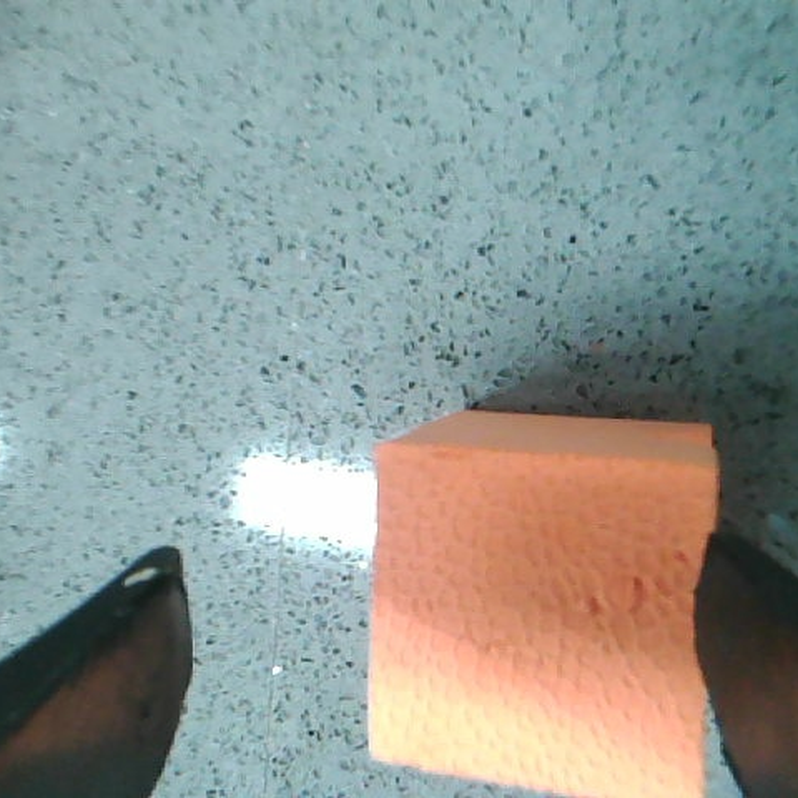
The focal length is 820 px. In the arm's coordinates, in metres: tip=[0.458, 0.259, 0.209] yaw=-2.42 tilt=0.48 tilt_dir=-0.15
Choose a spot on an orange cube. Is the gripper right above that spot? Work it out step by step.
Orange cube: pixel (546, 589)
Spot straight below the gripper: (505, 566)
Error right in the picture ≈ 0.007 m
Error up in the picture ≈ -0.004 m
Picture right, in the arm's axes = (cos(yaw), sin(yaw)) = (cos(-2.42), sin(-2.42)) = (-0.751, -0.661)
Picture up, in the arm's axes = (-sin(yaw), cos(yaw)) = (0.661, -0.751)
Move = error right × picture right + error up × picture up = 0.007 × (-0.751, -0.661) + (-0.004) × (0.661, -0.751) = (-0.008, -0.002) m
Goal = tip + move = (0.458, 0.259) + (-0.008, -0.002) = (0.450, 0.257) m
Length of the move = √((-0.008)² + (-0.002)²) = 0.008 m
Lined up (within 0.02 m)? 0.008 < 0.02, so yes
